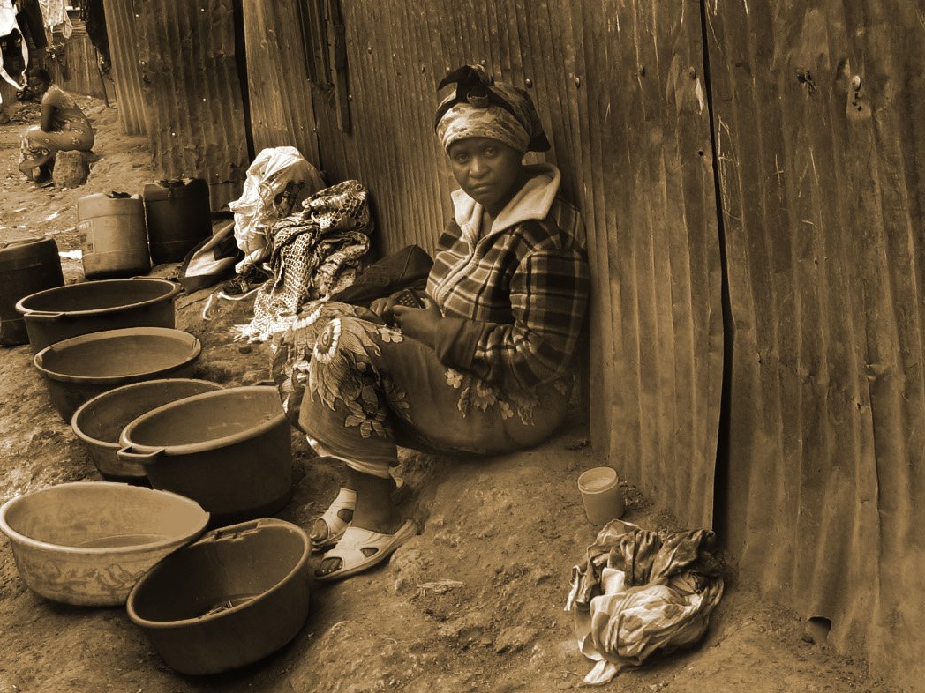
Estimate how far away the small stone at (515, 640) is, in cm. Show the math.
Endpoints: (493, 643), (536, 633)
Physical size ~ 13.1 cm
Size in the image = sqrt((536 - 493)**2 + (643 - 633)**2) = 44 px
Focal length ~ 1030 px
Distance from the camera = focal length * physical size / size in the image = 1030 * 13.1 / 44 = 306.7 cm
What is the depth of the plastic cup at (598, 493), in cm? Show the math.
Endpoints: (594, 467), (609, 521)
Physical size ~ 17.8 cm
Size in the image = sqrt((609 - 594)**2 + (521 - 467)**2) = 56 px
Distance from the camera = focal length * physical size / size in the image = 1030 * 17.8 / 56 = 327.4 cm
